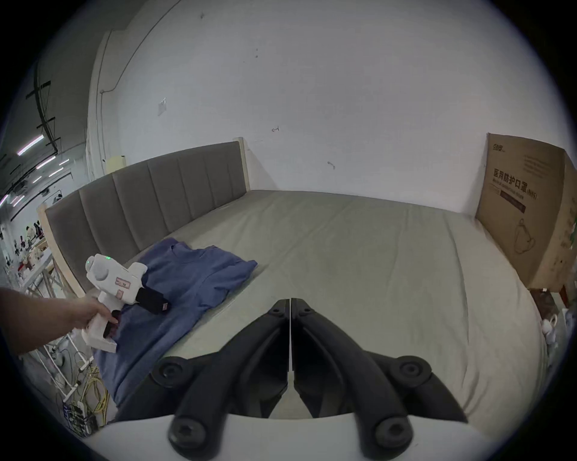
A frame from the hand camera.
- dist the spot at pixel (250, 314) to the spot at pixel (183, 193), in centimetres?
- 69.0 cm
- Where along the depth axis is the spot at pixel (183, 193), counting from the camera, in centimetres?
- 71.6 cm
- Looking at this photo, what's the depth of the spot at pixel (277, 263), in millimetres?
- 443 mm
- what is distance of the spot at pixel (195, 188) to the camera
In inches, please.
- 30.6 in
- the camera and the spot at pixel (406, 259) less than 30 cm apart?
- No
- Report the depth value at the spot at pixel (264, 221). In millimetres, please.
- 686 mm
